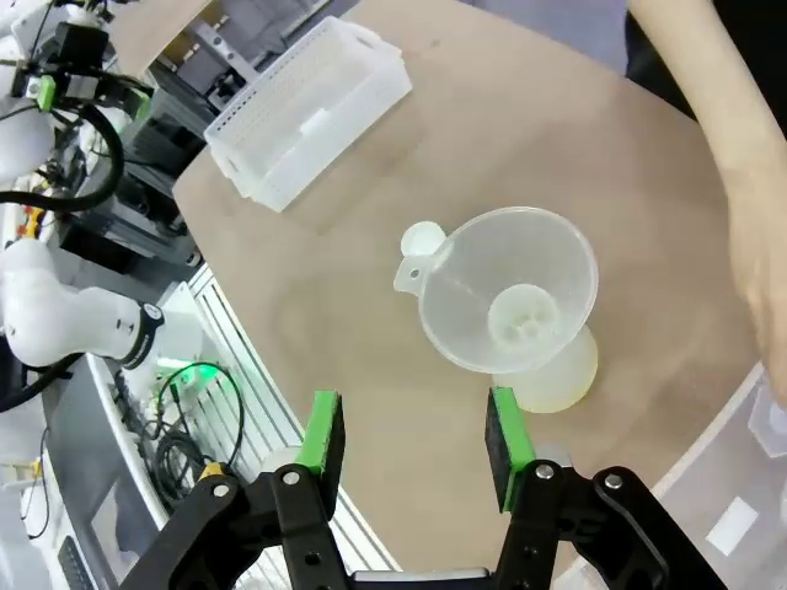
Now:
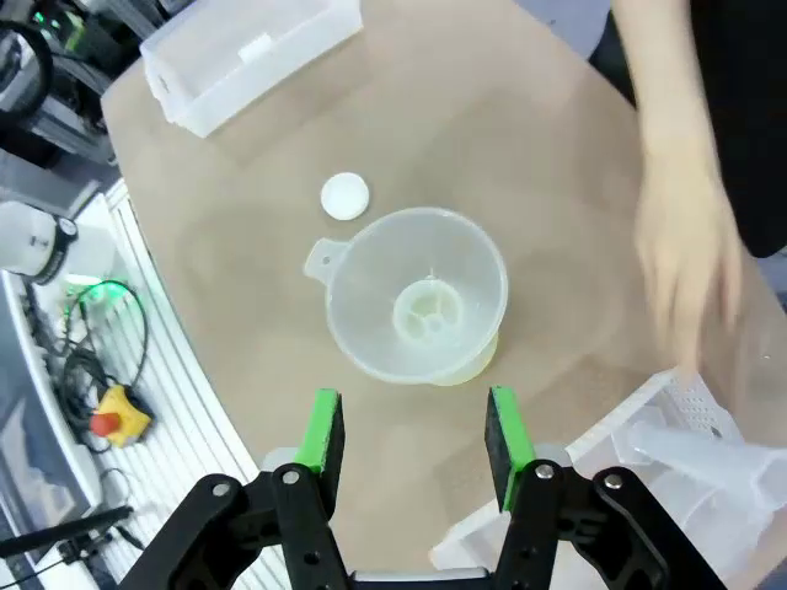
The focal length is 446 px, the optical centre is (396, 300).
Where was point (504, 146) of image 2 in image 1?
[566, 173]
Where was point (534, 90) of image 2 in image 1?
[583, 114]
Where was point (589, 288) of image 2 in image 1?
[675, 293]
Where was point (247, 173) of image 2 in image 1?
[325, 240]
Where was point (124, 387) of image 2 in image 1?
[221, 464]
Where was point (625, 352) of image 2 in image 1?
[721, 350]
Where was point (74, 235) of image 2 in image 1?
[160, 319]
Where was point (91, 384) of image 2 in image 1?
[187, 464]
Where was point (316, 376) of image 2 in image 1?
[416, 426]
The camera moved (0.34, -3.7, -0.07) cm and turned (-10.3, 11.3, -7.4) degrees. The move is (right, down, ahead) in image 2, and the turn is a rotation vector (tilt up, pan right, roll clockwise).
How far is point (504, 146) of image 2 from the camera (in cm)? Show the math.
Match in image 1: (566, 173)
Lens distortion: too large to triangulate
Depth by eye ≈ 46.8 cm
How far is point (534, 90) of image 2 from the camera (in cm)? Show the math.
Match in image 1: (583, 114)
Lens distortion: too large to triangulate
Depth by eye ≈ 47.2 cm
